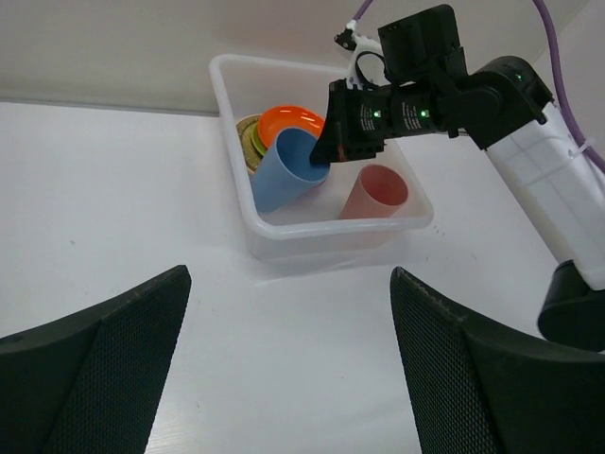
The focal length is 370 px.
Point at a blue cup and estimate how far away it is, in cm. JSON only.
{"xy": [286, 174], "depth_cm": 50.1}
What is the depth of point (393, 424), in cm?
51.0
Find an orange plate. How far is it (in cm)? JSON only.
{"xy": [282, 117], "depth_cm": 71.5}
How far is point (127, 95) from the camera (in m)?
0.685
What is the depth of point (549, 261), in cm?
81.1
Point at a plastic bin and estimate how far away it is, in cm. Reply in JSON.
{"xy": [250, 84], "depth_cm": 70.4}
